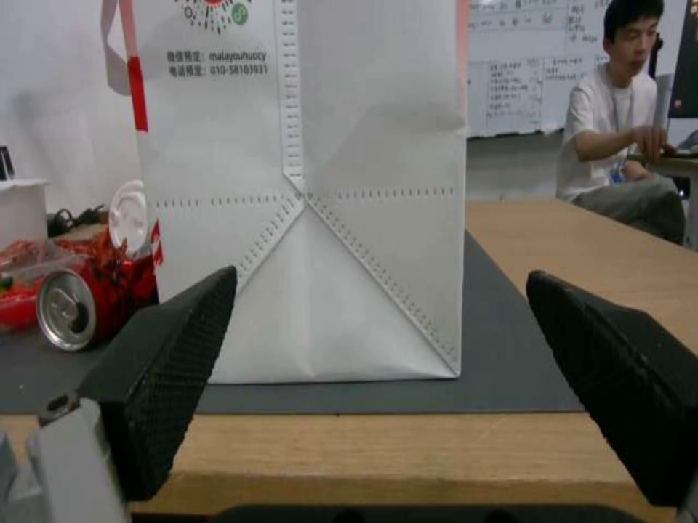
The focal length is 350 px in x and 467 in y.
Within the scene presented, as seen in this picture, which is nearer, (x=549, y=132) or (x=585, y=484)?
(x=585, y=484)

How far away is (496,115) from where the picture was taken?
7.934 feet

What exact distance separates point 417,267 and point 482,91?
248.6 cm

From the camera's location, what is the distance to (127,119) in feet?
2.550

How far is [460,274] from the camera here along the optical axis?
8.61 inches

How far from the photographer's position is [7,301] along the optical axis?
1.088 feet

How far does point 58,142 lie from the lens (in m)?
0.838

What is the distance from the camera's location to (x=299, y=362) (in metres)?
0.237

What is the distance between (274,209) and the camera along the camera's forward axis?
222mm

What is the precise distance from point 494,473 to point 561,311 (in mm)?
91

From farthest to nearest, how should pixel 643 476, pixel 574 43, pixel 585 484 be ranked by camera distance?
1. pixel 574 43
2. pixel 585 484
3. pixel 643 476

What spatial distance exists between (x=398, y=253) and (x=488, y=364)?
0.289ft

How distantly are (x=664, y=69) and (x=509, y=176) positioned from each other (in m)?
1.064

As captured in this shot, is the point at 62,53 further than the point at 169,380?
Yes

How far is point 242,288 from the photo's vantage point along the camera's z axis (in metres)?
0.231

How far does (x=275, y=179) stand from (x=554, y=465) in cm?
18.8

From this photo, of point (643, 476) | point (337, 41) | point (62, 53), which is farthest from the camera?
point (62, 53)

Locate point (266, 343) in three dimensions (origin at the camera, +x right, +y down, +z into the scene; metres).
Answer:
(-0.057, 0.041, 0.237)

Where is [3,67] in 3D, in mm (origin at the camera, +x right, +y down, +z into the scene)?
(-806, -338, 808)

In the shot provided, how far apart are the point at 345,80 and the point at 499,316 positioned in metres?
0.194

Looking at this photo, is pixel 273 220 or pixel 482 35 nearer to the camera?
pixel 273 220

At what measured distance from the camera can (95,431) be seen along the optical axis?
0.208 feet

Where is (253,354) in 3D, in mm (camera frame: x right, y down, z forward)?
(-66, 46, 238)
